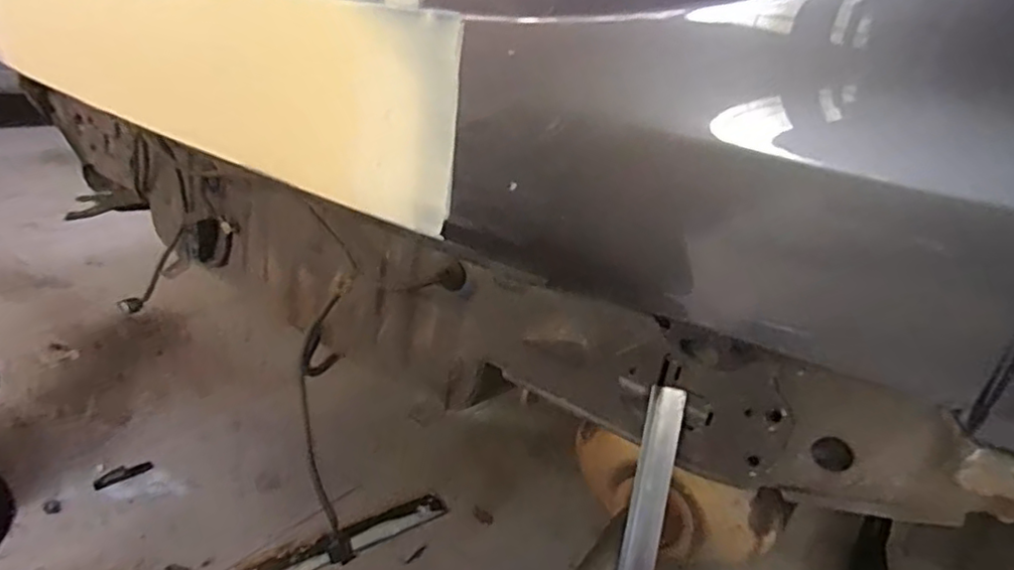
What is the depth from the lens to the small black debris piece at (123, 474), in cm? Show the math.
Edges: (92, 484), (151, 462)
Physical size across the view ≈ 10.4 cm
Apparent size = √((151 - 92)² + (484 - 462)²) = 63 px
Focal length ≈ 660 px
Distance from the camera = focal length · physical size / apparent size = 660 · 10.4 / 63 = 109.0 cm
